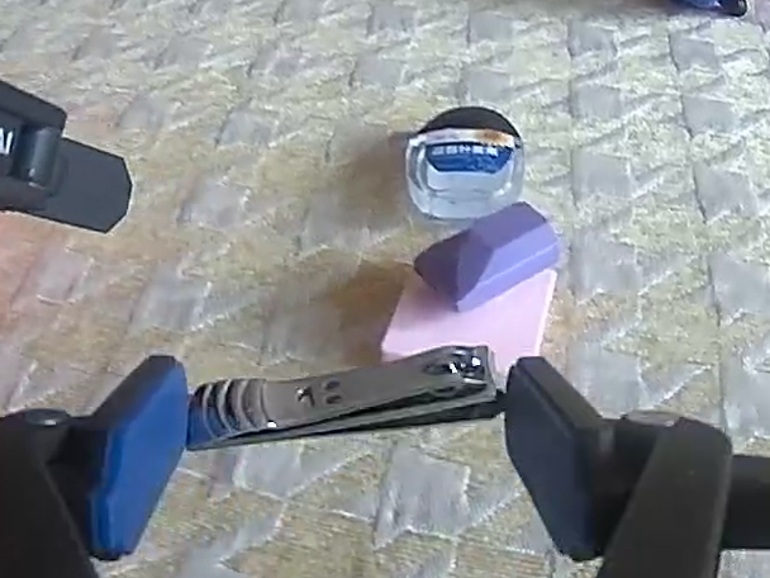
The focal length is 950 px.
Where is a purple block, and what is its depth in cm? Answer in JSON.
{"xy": [513, 244], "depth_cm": 25.5}
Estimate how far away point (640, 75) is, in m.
0.362
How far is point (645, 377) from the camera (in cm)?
24.5
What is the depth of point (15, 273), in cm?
30.0
